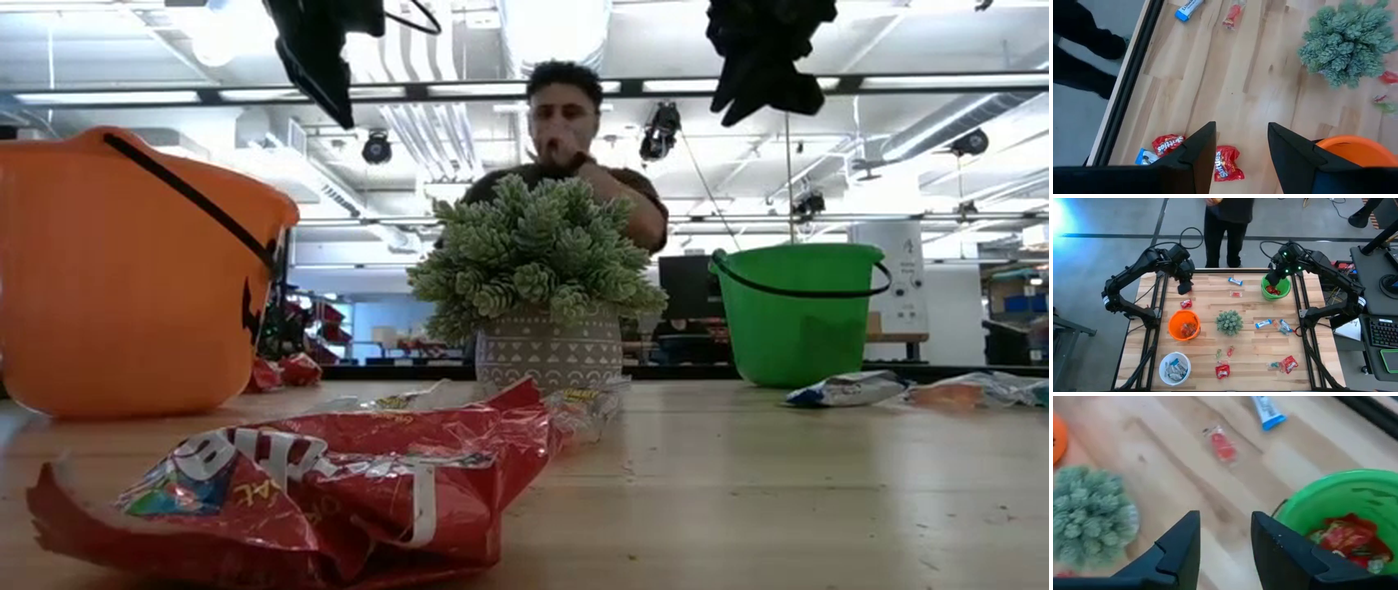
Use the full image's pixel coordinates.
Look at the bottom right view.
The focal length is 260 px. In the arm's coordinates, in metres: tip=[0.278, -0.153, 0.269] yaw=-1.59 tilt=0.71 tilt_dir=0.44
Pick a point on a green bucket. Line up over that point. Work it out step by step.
Green bucket: at (1366, 512)
Spot straight below the gripper: (1284, 543)
Error right in the image ≈ 0.098 m
Error up in the image ≈ 0.033 m
Image right, in the arm's axes = (cos(yaw), sin(yaw)) = (cos(-1.59), sin(-1.59)) = (-0.019, -1.000)
Image up, in the arm's axes = (-sin(yaw), cos(yaw)) = (1.000, -0.019)
Move = error right × image right + error up × image up = 0.098 × (-0.019, -1.000) + 0.033 × (1.000, -0.019) = (0.031, -0.099) m
New position = tip + move = (0.278, -0.153) + (0.031, -0.099) = (0.309, -0.252) m
Distance to move = √(0.031² + (-0.099)²) = 0.104 m
Lined up to begin with (within 0.02 m)? 0.104 ≥ 0.02, so no
